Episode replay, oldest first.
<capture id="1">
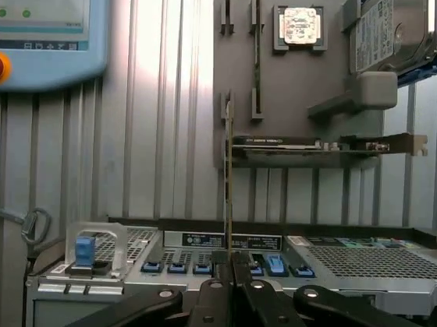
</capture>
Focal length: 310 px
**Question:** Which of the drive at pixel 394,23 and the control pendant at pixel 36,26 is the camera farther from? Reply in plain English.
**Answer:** The farther one is the control pendant.

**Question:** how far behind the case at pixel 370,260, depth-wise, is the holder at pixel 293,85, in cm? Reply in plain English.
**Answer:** That's about 8.5 centimeters.

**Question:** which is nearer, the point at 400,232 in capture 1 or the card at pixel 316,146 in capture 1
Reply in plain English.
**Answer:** The card at pixel 316,146 in capture 1 is nearer the lens.

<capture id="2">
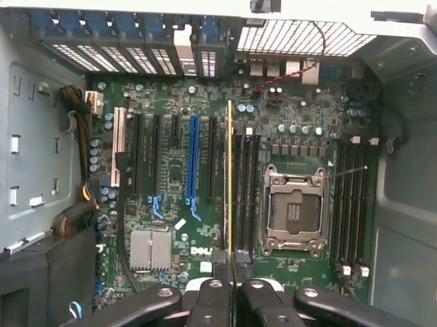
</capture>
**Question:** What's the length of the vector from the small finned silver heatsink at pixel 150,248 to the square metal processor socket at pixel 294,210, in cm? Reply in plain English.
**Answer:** Close to 16.6 centimeters.

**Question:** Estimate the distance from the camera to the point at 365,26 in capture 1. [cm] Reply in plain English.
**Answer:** It's 33.6 centimeters away.

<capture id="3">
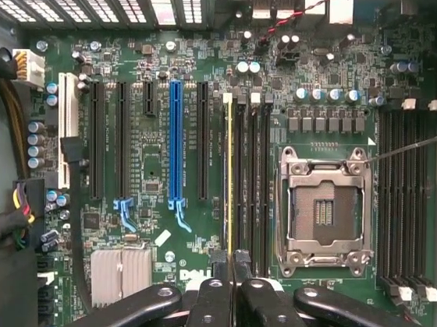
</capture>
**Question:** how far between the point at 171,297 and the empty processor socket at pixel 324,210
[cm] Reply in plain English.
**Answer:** My estimate is 17.5 centimeters.

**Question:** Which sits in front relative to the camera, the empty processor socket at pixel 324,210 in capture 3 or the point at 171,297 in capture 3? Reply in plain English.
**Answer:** The closer one is the point at 171,297 in capture 3.

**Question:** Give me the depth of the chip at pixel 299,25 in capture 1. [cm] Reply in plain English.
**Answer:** 36.4 centimeters or so.

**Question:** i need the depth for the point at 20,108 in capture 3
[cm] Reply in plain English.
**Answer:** 22.0 centimeters.

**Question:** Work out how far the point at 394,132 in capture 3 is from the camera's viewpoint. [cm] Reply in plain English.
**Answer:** Estimated at 24.2 centimeters.

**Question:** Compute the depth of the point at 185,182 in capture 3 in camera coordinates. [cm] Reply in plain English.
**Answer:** It's 24.0 centimeters away.

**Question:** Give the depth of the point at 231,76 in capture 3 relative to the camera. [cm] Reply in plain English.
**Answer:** It's roughly 24.0 centimeters from the lens.

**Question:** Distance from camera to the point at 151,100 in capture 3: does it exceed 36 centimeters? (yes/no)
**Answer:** No

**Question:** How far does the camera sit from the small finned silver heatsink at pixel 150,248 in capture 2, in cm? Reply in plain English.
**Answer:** 33.8 centimeters.

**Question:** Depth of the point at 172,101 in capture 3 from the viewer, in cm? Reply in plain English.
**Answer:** Roughly 22.8 centimeters from the viewpoint.

